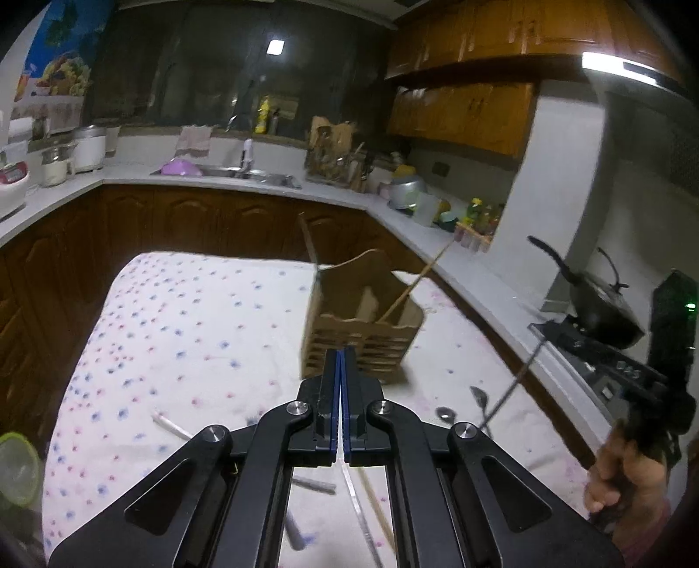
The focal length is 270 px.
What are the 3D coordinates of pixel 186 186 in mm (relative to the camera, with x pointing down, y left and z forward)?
(-473, 705, 1069)

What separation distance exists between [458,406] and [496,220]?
1.067 m

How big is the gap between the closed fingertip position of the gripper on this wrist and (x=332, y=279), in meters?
0.236

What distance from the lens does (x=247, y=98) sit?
145.0 centimetres

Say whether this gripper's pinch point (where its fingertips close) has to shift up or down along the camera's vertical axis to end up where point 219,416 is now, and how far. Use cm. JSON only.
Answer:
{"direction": "down", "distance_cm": 12.0}

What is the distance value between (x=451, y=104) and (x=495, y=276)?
0.944 metres

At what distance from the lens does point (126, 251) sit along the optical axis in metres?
1.111

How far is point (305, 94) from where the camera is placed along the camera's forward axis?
1.539 meters

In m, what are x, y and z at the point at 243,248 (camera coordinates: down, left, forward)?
(-0.198, 0.473, 1.314)

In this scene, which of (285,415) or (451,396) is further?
(451,396)

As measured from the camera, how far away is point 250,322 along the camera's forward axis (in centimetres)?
43.8

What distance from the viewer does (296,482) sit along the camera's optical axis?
232mm

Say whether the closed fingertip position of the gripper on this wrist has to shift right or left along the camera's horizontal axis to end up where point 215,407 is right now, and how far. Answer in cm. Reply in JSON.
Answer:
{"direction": "left", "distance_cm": 14.7}

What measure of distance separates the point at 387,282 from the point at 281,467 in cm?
33.8

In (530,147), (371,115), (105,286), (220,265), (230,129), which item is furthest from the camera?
(371,115)

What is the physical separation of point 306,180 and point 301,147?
24.7 cm

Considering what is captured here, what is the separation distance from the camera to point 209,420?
0.266 m

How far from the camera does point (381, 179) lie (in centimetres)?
183.7

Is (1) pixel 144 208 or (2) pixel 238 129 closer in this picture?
(1) pixel 144 208

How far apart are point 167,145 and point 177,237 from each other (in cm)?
75.9

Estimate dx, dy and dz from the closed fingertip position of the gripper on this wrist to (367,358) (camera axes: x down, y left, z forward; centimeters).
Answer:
(6.4, -4.3, 23.4)

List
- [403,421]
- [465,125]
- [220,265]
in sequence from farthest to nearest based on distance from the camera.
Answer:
[465,125] > [220,265] > [403,421]

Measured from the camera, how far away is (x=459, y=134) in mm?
1052

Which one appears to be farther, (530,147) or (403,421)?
(530,147)

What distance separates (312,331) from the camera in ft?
1.076

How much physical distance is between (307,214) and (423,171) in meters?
1.023

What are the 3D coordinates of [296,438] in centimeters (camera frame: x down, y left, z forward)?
(4.5, 1.2, 7.0)
